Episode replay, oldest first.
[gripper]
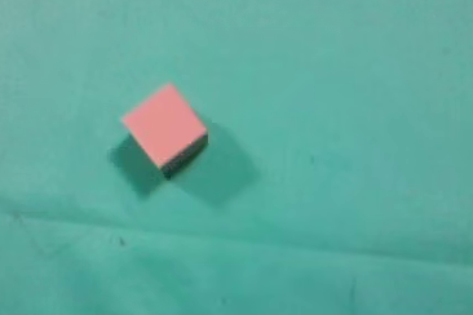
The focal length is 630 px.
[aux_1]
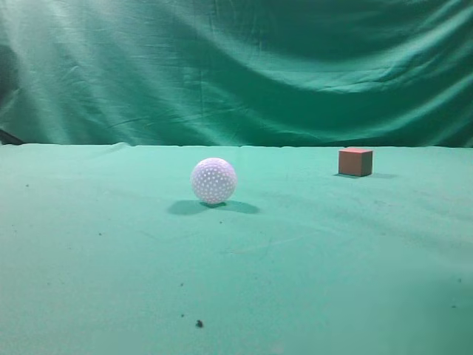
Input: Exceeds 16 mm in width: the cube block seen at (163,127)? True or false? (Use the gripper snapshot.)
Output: true
